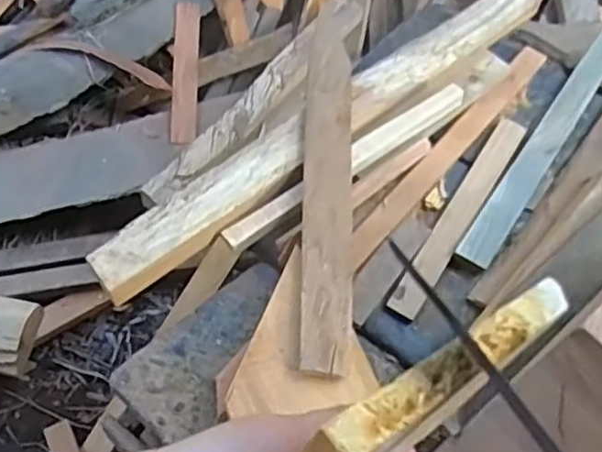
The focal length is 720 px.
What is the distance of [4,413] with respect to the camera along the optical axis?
1236mm

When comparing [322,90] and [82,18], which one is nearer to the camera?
[322,90]

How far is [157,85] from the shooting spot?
1391 millimetres

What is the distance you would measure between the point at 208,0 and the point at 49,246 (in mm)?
589

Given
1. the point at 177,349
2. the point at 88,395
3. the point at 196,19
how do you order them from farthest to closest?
the point at 196,19 > the point at 88,395 > the point at 177,349

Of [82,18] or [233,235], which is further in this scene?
[82,18]

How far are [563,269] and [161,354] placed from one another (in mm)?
394

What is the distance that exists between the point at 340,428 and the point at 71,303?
3.741 feet

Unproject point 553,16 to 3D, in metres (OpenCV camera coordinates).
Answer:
(0.495, -0.417, 1.500)

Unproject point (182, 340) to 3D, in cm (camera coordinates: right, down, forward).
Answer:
(-12.1, 11.7, 72.2)

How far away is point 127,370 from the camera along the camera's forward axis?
700 mm

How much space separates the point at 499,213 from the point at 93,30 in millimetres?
938

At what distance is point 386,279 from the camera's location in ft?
2.475

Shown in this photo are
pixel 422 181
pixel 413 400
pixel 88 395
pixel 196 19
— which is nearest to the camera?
pixel 413 400

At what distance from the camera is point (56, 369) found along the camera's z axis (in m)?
1.274

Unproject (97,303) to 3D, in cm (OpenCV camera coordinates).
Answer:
(-38.1, 14.5, 130.9)

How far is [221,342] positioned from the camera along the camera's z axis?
0.722 metres

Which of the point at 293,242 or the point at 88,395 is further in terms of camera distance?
the point at 88,395

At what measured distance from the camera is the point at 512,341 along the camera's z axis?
0.305 metres

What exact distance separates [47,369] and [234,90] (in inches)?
26.22

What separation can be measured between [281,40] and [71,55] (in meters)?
0.431

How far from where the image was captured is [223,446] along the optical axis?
32.5 cm

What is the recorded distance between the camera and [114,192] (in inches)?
49.39
